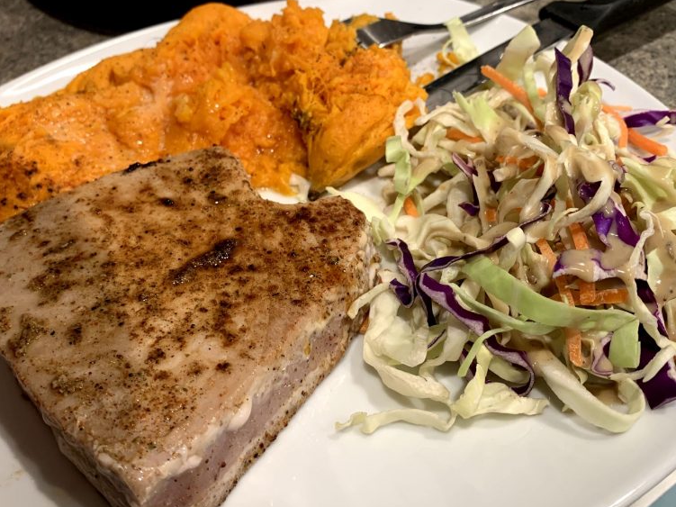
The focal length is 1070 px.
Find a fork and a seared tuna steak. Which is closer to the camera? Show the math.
Fork: at (512, 2), depth ≈ 44.1 cm
Seared tuna steak: at (169, 325), depth ≈ 30.4 cm
Comparison: 30.4 < 44.1
Closer to the camera: seared tuna steak
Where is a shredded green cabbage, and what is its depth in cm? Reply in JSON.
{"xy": [547, 256], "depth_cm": 33.2}
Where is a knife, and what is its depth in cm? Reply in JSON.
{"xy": [602, 8], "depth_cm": 41.7}
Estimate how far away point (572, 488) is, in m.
0.296
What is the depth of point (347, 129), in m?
0.375
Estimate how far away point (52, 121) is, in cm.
37.4
